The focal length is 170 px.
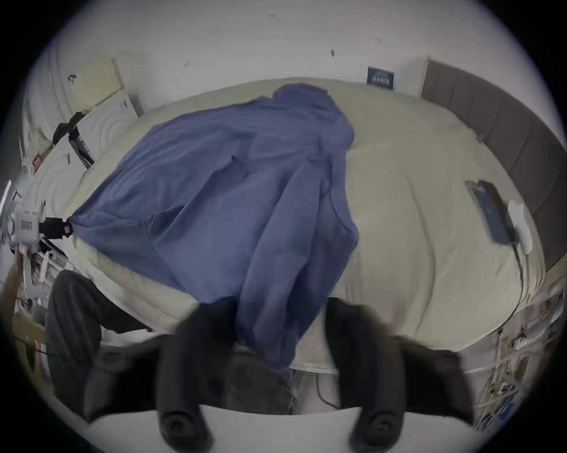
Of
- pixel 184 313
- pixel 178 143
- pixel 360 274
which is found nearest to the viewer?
pixel 360 274

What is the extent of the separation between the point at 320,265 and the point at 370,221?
0.07m

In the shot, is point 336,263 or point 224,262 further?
point 224,262

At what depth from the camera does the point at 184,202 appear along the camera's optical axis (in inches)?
8.49

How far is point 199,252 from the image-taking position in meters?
0.19

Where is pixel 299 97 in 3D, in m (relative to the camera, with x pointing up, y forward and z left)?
(0.313, 0.325, -0.038)

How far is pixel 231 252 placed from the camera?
0.18 meters

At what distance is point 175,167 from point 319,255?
0.932ft

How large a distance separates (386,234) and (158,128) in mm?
722

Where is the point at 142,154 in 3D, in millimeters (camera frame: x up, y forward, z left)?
(191, 314, 374)

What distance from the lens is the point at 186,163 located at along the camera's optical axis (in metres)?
0.25

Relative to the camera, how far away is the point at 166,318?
156 millimetres

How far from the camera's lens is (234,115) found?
33.0 cm

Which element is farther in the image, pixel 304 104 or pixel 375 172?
pixel 304 104

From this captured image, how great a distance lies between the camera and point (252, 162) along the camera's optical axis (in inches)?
9.35

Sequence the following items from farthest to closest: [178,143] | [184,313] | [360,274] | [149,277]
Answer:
[178,143]
[149,277]
[184,313]
[360,274]

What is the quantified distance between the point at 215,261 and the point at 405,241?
0.21 meters

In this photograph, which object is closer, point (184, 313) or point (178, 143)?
point (184, 313)

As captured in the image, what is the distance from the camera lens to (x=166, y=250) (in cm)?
19.3

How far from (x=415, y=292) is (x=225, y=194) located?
253 mm

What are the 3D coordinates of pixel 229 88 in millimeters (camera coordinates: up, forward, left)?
(799, 714, 314)

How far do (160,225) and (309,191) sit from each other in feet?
0.70

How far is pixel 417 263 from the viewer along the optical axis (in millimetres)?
133
